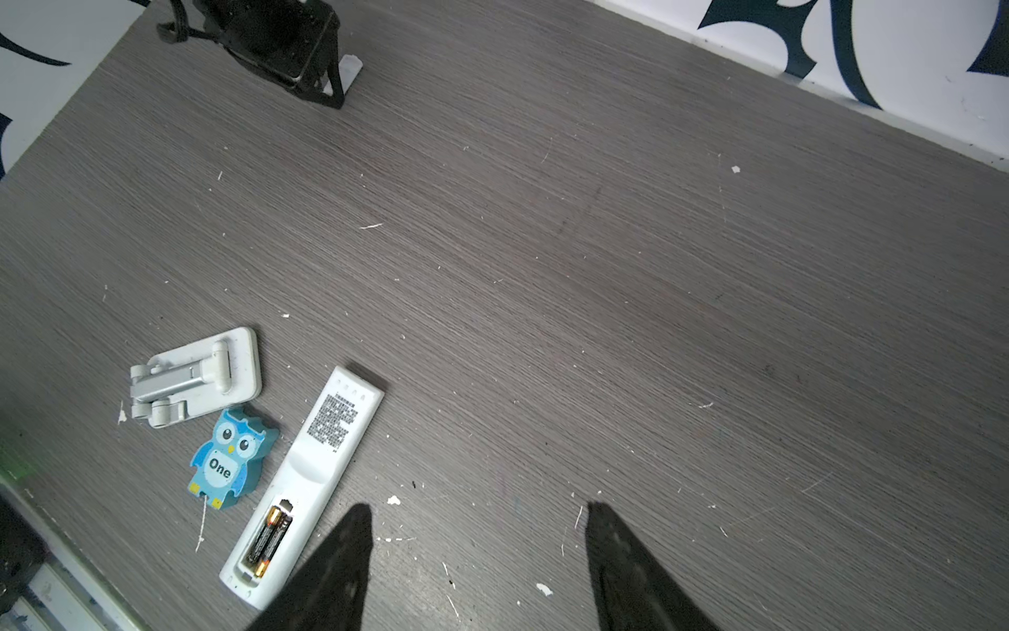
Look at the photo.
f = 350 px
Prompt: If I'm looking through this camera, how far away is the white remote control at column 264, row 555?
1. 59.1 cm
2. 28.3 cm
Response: 2

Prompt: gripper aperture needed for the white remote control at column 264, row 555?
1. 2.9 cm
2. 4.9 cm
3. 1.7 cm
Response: 2

